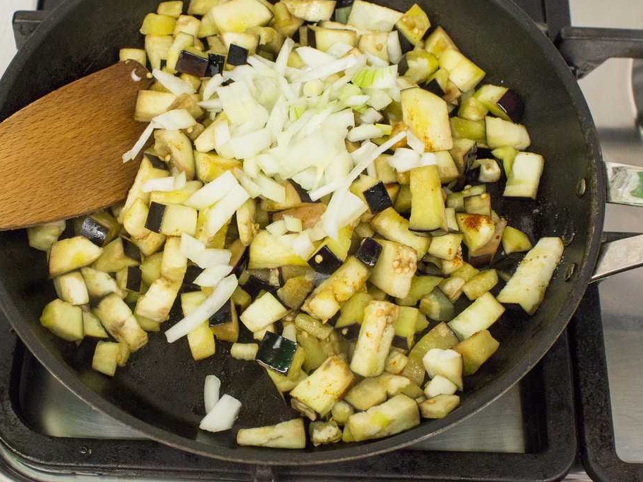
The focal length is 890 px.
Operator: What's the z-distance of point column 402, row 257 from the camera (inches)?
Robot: I'd estimate 16.5 inches.
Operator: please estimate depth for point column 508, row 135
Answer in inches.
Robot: Maybe 18.0 inches.
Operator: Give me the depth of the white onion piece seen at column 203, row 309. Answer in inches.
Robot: The camera is 16.7 inches from the white onion piece seen at column 203, row 309.
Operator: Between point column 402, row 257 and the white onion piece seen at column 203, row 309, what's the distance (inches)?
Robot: I get 3.8 inches.
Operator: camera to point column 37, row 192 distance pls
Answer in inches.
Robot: Depth: 16.4 inches.
